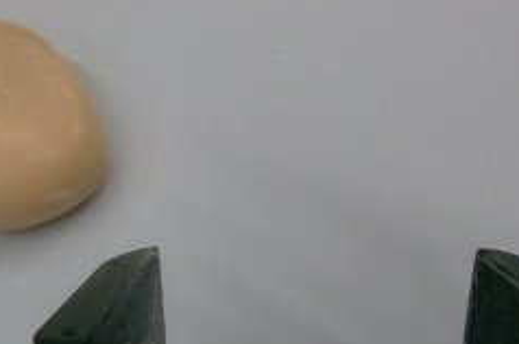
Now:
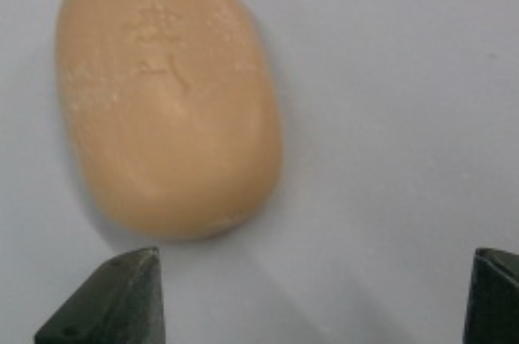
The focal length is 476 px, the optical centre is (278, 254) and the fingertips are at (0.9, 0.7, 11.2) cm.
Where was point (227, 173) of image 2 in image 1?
[51, 153]
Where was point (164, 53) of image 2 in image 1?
out of view
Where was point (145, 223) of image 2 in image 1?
out of view
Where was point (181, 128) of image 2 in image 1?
[3, 127]
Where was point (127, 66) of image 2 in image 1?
out of view
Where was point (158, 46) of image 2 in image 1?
out of view
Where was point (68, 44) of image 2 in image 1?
out of view
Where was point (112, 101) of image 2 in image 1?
out of view
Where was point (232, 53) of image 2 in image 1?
[42, 71]
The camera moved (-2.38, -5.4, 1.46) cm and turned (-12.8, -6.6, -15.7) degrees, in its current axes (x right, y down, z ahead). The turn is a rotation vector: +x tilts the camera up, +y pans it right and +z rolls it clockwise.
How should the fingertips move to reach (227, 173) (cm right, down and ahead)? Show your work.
Match in image 1: (51, 153)
Lens distortion: small
With the camera's turn undone = (51, 153) rotated by (12.8, 6.6, 15.7) degrees = (149, -12)
Parallax in y = -12 − 173 = -185 px
Pixels from centre = -12 − 254 = -266 px
Depth = (focal length × move down − pixels from centre × move ahead) / parallax = (476 × (-5.4) − (-266) × 1.46) / (-185) = (-2570.4 − (-388.36)) / (-185) = -2182.04 / (-185) = 11.8 cm
Right of the camera = (x − centre x) × depth / focal length = (227 − 278) × 11.8 / 476 = -1.3 cm
Down from the camera = (y − centre y) × depth / focal length = (173 − 254) × 11.8 / 476 = -2.0 cm
From the fingertips = (right, down, depth) − fingertips = (-1.3, -2.0, 11.8) − (0.9, 0.7, 11.2) = (-2.2, -2.7, 0.6) cm
Between the fingers? no
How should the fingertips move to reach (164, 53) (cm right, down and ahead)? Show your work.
Match in image 1: out of view, so can't triangulate
Depth ≈ 12.0 cm
Right of the camera = (x − centre x) × depth / focal length = (164 − 278) × 12.0 / 476 = -2.9 cm
Down from the camera = (y − centre y) × depth / focal length = (53 − 254) × 12.0 / 476 = -5.1 cm
From the fingertips = (right, down, depth) − fingertips = (-2.9, -5.1, 12.0) − (0.9, 0.7, 11.2) = (-3.8, -5.8, 0.8) cm
Between the fingers? no
